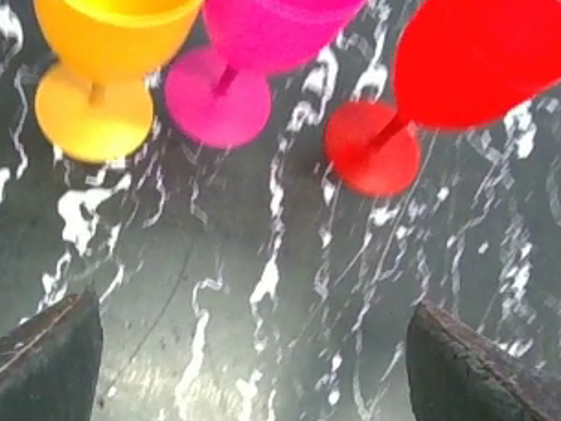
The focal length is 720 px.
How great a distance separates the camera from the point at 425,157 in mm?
538

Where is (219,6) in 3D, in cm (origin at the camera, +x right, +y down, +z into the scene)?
(-3.0, -10.2, 36.2)

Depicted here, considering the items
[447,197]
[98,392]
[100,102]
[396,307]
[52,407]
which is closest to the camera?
[52,407]

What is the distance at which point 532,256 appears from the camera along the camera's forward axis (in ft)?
1.772

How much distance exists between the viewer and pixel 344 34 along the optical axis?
0.550m

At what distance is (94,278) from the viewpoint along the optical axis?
43.2 centimetres

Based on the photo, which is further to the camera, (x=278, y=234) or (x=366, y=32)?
(x=366, y=32)

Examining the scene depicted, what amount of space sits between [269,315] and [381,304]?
0.080 meters

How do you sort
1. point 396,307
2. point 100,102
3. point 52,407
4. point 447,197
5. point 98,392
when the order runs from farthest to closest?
point 447,197 → point 396,307 → point 100,102 → point 98,392 → point 52,407

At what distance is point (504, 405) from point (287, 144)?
42.0 centimetres

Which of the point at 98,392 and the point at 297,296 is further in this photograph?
the point at 297,296

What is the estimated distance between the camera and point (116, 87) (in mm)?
472

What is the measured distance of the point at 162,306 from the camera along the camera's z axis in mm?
440

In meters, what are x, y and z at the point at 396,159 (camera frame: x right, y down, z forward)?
(0.083, -0.037, 0.526)

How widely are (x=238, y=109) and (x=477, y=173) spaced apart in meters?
0.189

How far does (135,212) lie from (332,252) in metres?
0.134

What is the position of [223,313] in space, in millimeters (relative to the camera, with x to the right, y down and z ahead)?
(-36, 64, 451)

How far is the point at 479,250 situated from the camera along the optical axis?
0.527 metres

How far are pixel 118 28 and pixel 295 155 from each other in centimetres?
21.2

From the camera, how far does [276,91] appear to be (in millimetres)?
515

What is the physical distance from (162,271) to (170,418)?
8.9 cm

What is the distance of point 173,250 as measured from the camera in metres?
0.453

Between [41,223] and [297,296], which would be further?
[297,296]
